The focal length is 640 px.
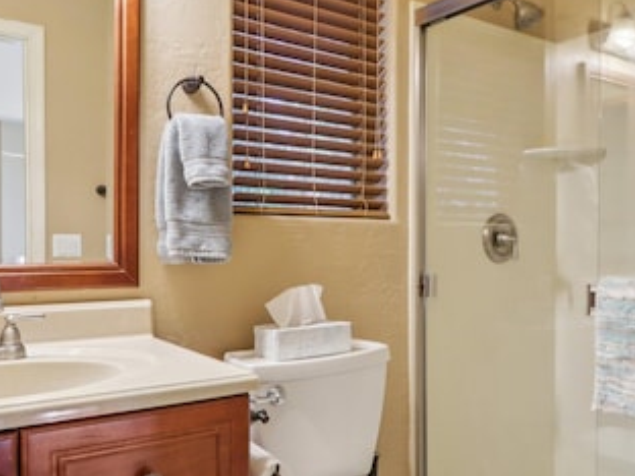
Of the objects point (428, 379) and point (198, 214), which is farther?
point (428, 379)

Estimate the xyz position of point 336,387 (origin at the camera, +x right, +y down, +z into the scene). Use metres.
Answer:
(0.05, 0.37, 1.59)

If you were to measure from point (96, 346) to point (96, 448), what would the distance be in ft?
1.50

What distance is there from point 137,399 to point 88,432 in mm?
81

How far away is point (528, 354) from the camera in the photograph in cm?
204

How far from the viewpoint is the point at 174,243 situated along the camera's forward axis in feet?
4.95

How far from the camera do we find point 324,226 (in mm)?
1862

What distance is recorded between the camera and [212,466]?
108 cm

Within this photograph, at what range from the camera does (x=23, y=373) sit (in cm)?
125

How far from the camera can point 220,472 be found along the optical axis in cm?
108

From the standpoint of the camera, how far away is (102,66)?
1.53 m

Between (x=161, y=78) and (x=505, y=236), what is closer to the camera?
(x=161, y=78)

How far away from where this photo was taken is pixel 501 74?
2032 millimetres

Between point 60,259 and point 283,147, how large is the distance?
66cm

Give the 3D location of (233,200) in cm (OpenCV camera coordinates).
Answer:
(-22, -10, 168)

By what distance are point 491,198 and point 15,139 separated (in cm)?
136

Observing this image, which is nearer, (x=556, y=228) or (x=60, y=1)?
(x=60, y=1)

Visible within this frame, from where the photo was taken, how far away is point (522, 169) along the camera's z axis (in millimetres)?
1999

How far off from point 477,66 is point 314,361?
3.59 feet

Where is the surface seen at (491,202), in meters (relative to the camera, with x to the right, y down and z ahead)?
(0.56, -0.11, 2.03)

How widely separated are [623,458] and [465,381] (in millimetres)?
508
